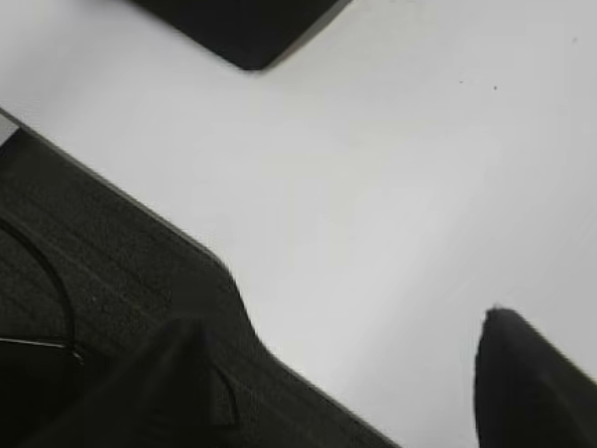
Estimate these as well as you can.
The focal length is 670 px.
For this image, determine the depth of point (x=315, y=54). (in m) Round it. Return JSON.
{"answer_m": 0.39}
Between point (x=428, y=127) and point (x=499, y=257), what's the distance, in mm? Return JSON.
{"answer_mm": 81}
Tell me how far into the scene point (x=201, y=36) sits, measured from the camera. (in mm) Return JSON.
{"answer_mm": 383}
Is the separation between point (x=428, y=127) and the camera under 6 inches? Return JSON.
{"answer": false}
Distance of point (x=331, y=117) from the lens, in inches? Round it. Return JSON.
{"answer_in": 15}
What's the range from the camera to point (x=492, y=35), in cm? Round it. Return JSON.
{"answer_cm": 38}
